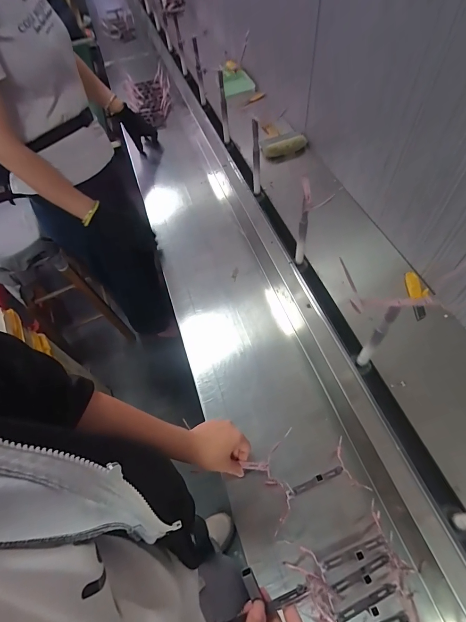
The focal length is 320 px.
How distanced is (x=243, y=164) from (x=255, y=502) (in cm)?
94.8

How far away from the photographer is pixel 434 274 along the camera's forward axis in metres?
0.64

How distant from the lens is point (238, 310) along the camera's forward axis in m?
0.79

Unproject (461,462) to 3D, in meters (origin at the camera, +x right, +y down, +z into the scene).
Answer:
(0.468, 0.311, 0.666)

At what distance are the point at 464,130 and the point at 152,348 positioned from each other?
1.46 metres

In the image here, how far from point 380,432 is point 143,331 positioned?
1267mm

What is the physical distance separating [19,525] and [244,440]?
1.295 feet

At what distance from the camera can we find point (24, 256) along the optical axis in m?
1.05

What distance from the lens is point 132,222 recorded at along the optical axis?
1.30 metres

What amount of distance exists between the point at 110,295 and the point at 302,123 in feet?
3.61

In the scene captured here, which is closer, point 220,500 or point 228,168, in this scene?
point 228,168

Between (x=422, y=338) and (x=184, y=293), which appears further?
(x=184, y=293)

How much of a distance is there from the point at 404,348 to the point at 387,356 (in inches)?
1.65

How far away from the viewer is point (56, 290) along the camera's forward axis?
1.28 m

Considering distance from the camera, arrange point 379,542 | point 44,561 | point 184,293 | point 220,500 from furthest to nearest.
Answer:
point 220,500, point 184,293, point 379,542, point 44,561

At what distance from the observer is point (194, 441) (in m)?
0.47

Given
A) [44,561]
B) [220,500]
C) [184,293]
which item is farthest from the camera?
[220,500]

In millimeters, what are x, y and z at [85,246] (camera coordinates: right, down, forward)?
(-628, -276, 1384)

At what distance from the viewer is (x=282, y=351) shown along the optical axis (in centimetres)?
72.1

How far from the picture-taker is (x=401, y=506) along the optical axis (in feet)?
1.74

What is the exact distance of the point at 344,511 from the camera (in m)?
0.55

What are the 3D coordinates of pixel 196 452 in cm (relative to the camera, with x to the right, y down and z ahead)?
(-5.3, 20.6, 47.4)

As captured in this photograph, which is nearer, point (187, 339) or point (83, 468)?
point (83, 468)
